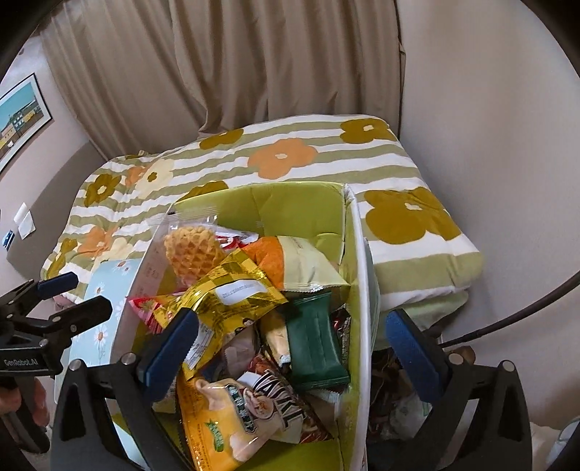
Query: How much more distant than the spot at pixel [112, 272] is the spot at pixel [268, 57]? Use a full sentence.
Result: The depth of the spot at pixel [268, 57] exceeds that of the spot at pixel [112, 272] by 42.9 cm.
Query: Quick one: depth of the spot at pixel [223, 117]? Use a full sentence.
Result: Along the camera's viewing axis, the spot at pixel [223, 117] is 113.3 cm out.
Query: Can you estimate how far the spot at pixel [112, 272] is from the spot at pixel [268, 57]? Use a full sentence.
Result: The vector from the spot at pixel [268, 57] to the spot at pixel [112, 272] has a length of 118.0 cm.
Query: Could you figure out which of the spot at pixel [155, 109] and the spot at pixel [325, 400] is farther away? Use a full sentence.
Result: Checking the spot at pixel [155, 109] against the spot at pixel [325, 400], the farther from the camera turns out to be the spot at pixel [155, 109].
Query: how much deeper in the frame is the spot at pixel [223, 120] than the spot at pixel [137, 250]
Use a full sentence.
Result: The range offset of the spot at pixel [223, 120] beyond the spot at pixel [137, 250] is 47.7 cm.
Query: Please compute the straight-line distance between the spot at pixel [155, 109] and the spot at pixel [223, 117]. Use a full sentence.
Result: The distance of the spot at pixel [155, 109] from the spot at pixel [223, 117] is about 47.6 cm.
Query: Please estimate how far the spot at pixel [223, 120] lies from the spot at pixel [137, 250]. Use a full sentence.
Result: A string stretched from the spot at pixel [223, 120] to the spot at pixel [137, 250] would measure 92.3 cm.
